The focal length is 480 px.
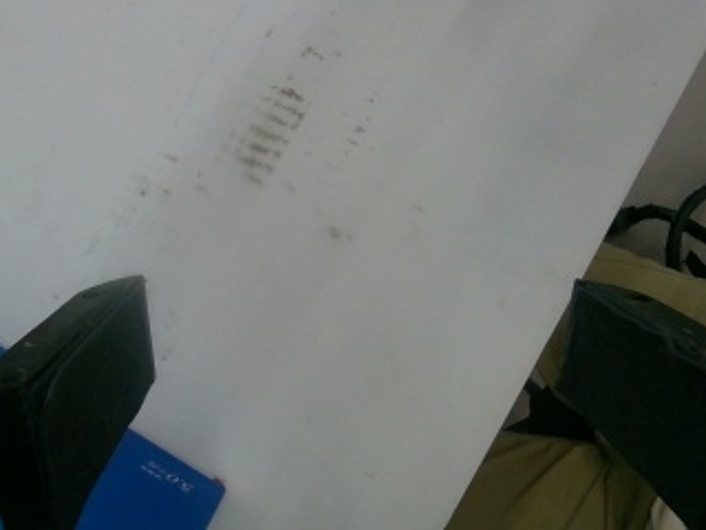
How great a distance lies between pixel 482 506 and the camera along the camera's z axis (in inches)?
18.18

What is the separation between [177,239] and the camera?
1.056ft

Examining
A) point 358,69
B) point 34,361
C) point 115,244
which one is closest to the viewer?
point 34,361

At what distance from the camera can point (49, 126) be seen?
320mm

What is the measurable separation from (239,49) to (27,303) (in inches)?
9.14

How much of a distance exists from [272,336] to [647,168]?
3.246 ft

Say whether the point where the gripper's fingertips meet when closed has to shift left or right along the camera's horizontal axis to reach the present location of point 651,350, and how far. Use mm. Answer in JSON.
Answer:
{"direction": "right", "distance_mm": 47}

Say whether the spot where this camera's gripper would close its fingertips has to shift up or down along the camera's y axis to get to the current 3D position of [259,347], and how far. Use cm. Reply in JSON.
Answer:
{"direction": "down", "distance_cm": 4.9}

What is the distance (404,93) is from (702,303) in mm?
343

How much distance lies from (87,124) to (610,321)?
1.145 feet

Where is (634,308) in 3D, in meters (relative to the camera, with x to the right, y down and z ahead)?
(0.047, 0.007, 0.084)

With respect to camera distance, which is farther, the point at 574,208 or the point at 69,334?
the point at 574,208

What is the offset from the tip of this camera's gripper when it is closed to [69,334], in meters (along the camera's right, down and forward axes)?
(-0.042, 0.003, -0.045)

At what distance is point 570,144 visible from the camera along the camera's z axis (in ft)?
1.142

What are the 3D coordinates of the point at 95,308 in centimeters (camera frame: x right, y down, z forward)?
(-4.4, 0.7, 7.8)

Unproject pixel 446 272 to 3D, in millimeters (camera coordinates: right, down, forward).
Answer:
(63, 5, 336)

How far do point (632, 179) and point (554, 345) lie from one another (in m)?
0.217

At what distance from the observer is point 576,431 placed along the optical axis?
0.553 metres

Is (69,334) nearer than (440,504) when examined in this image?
Yes

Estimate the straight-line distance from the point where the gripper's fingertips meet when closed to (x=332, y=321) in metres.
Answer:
0.216

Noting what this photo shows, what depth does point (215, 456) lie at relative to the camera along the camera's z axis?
1.033 ft

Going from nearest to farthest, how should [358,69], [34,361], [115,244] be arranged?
1. [34,361]
2. [115,244]
3. [358,69]

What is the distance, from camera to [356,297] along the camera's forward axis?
0.329 metres

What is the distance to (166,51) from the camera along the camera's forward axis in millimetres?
329

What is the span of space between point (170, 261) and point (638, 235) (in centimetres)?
97.2

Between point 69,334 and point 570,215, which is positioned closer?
point 69,334

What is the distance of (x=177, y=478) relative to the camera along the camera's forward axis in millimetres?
289
